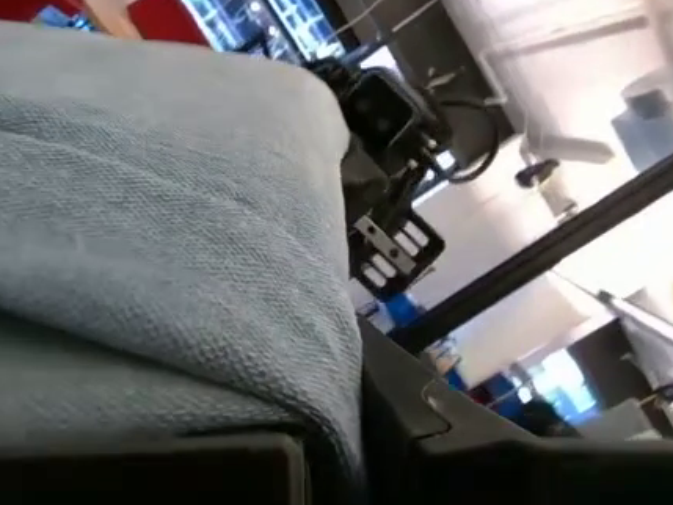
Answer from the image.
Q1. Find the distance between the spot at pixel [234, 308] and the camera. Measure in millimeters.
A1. 75 mm from the camera.

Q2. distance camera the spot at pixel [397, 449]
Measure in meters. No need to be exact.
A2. I'd estimate 0.06 m.

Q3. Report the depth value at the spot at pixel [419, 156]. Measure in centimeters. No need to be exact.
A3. Somewhere near 34 cm.

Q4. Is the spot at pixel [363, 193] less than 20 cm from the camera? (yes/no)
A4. No

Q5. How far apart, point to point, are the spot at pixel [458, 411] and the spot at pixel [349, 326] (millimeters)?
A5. Around 25 mm.

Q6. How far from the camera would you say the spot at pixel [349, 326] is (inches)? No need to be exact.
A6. Close to 3 in.

